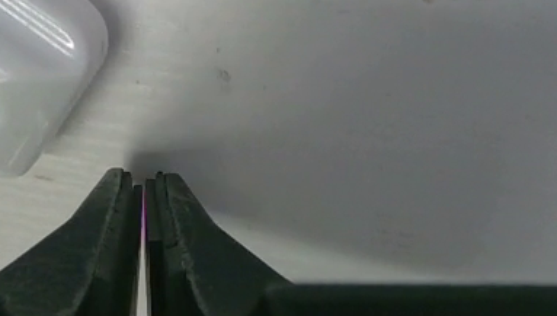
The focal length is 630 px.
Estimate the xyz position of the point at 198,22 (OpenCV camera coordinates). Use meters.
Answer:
(-0.016, -0.027, 0.126)

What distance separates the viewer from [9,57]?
4.57 inches

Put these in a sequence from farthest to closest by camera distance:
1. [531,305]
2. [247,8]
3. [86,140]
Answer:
[86,140], [247,8], [531,305]

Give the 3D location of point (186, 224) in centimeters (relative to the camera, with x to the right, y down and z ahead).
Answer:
(-1.5, 1.1, 10.4)

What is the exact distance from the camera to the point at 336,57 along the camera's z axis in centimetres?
12.8

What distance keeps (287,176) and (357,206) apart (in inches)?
0.66

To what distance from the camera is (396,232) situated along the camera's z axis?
15.1cm

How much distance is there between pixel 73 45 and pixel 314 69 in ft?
0.16

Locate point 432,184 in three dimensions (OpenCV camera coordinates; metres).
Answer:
(0.031, 0.005, 0.143)

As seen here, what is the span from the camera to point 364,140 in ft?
0.45

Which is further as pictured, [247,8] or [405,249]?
[405,249]

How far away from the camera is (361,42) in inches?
4.94

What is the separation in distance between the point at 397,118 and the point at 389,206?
0.074 ft

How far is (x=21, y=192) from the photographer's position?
0.526 feet

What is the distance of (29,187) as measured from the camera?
0.16m

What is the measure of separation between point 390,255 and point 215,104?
0.178 feet

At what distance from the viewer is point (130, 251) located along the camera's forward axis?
12.1 cm

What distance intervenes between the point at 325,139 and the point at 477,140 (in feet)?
0.10

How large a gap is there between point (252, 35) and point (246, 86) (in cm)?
1.2

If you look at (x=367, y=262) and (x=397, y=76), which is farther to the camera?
(x=367, y=262)

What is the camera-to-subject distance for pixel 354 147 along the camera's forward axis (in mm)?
139

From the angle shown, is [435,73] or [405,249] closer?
[435,73]

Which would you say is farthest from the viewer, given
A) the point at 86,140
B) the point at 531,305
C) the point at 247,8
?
the point at 86,140
